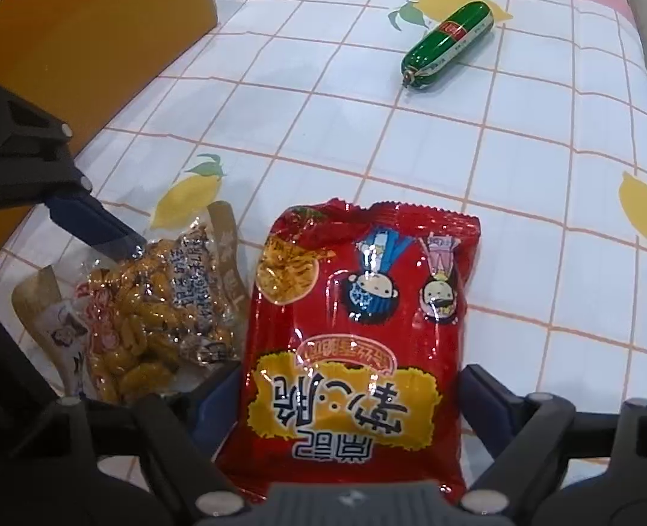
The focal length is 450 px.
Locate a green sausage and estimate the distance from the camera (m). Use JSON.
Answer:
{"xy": [448, 40], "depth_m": 0.218}

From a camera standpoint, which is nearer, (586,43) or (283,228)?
(283,228)

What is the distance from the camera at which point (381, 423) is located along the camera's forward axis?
113 millimetres

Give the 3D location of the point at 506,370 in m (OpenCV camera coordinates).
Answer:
(0.070, 0.041, 0.159)

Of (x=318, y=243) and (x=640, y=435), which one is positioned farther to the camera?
(x=318, y=243)

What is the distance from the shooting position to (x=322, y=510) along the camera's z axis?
5.4cm

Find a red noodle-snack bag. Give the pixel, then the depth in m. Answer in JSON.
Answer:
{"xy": [360, 342], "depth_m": 0.120}

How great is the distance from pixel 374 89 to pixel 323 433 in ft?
0.607

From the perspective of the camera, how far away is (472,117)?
214 mm

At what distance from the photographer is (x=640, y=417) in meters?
0.070

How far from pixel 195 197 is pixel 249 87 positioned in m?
0.079

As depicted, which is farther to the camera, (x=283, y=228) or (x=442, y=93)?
(x=442, y=93)

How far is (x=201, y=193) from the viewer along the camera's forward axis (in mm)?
217

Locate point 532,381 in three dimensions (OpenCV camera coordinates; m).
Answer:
(0.080, 0.046, 0.155)

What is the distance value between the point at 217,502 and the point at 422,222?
0.336 ft

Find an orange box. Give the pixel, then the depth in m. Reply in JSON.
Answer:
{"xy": [59, 22], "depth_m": 0.190}

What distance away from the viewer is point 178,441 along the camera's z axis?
0.238 feet

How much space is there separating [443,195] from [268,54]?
148 mm

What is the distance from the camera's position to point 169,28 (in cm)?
25.7

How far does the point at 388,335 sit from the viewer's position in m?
0.120
